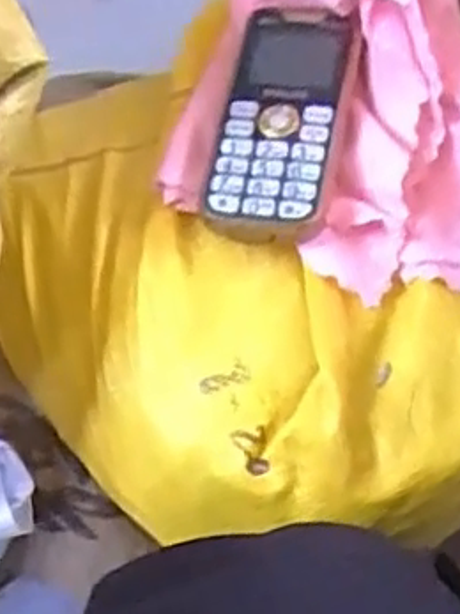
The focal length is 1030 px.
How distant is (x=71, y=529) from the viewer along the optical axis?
1.776ft

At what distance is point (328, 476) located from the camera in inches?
17.67

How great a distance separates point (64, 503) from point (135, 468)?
78mm

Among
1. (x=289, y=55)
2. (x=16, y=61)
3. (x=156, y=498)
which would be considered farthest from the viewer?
(x=289, y=55)

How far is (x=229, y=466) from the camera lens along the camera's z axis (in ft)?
1.488

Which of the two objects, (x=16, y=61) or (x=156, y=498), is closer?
(x=16, y=61)

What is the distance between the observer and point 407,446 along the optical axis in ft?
1.470

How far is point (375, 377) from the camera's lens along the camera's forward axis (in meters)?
0.462

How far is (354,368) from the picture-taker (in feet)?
1.514

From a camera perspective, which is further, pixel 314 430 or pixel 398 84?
pixel 398 84

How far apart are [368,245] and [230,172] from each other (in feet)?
0.239

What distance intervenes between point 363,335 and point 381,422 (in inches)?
1.66

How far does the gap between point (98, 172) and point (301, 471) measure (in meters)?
0.198

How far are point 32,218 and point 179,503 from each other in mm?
181

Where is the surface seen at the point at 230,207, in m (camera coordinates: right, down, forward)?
(0.001, -0.045, 0.477)

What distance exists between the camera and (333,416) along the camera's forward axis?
1.483 feet

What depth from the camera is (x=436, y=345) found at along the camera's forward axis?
18.44 inches

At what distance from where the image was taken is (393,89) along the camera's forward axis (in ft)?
1.662

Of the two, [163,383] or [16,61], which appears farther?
[163,383]

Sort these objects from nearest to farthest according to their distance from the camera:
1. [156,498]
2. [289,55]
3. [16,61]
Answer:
[16,61], [156,498], [289,55]

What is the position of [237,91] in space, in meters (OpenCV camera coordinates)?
(0.005, -0.105, 0.518)

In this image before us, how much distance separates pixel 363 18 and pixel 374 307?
143 mm

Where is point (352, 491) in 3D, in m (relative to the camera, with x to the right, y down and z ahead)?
(0.055, 0.082, 0.449)
